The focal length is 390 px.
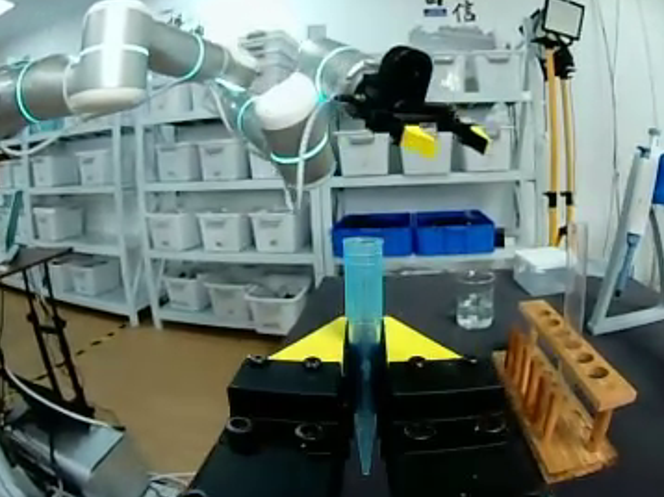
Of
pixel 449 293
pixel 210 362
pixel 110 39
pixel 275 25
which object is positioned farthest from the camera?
pixel 275 25

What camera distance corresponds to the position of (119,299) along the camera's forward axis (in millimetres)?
2574

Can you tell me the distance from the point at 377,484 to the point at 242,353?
1.953 meters

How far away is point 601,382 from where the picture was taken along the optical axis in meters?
0.251

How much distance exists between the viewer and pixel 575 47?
2.079 meters

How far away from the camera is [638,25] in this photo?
192.3 centimetres

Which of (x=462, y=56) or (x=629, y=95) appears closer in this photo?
(x=462, y=56)

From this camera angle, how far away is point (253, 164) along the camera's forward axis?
7.098 ft

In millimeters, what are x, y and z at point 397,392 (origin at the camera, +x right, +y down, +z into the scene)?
(14, 33, 83)

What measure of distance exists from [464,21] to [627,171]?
5.291ft

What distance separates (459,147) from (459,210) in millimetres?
659

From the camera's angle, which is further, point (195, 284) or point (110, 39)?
point (195, 284)

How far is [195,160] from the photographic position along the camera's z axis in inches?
89.52

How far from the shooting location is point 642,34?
1934 mm

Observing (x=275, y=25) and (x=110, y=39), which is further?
(x=275, y=25)

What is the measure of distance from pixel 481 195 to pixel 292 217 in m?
1.249

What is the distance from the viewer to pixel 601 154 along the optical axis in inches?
86.55

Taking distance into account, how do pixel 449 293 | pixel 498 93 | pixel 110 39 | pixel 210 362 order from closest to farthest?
pixel 110 39
pixel 449 293
pixel 498 93
pixel 210 362

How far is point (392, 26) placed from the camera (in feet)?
7.508

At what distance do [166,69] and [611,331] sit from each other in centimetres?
87.6

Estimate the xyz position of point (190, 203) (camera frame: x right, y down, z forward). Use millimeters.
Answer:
(-1029, -298, 2692)

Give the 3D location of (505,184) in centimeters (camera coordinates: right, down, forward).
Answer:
(114.5, -39.9, 238.5)

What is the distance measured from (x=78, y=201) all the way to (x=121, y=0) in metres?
3.105
